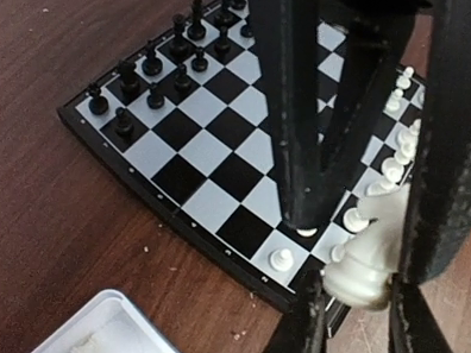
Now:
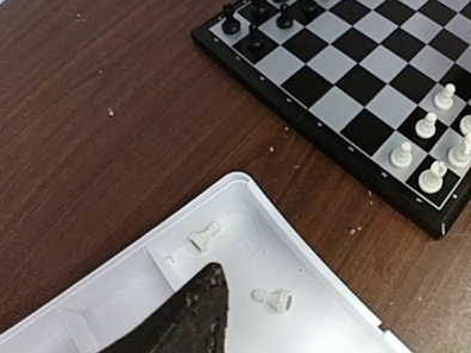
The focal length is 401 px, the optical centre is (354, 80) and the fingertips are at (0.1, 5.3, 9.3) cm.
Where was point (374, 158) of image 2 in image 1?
[252, 262]
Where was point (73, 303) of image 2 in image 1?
out of view
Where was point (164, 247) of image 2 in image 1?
out of view
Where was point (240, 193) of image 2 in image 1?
[115, 309]
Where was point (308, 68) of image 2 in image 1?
[180, 157]
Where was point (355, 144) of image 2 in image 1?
[231, 246]
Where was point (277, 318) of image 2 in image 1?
out of view
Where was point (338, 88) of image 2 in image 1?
[212, 181]
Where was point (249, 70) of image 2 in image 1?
[117, 160]
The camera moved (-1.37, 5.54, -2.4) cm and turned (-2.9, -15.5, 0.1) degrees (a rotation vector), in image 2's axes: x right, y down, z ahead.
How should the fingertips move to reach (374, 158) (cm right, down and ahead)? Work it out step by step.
In image 1: (252, 262)
Lens distortion: too large to triangulate
Depth by eye ≈ 29.4 cm
Right of the camera = (x - centre x) × depth / focal length = (374 - 354) × 29.4 / 401 = 1.5 cm
Down from the camera = (y - centre y) × depth / focal length = (158 - 80) × 29.4 / 401 = 5.7 cm
From the fingertips = (right, down, depth) - fingertips = (1.5, 5.7, 29.4) - (0.1, 5.3, 9.3) = (1.4, 0.4, 20.1) cm
Between the fingers? no
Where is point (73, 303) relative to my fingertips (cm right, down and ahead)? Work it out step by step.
In image 1: out of view, so can't triangulate
Depth by eye ≈ 18.8 cm
Right of the camera ≈ -18.2 cm
Down from the camera ≈ 14.5 cm
From the fingertips = (right, down, depth) - fingertips = (-18.2, 14.5, 18.8) - (0.1, 5.3, 9.3) = (-18.3, 9.2, 9.5) cm
Between the fingers? no
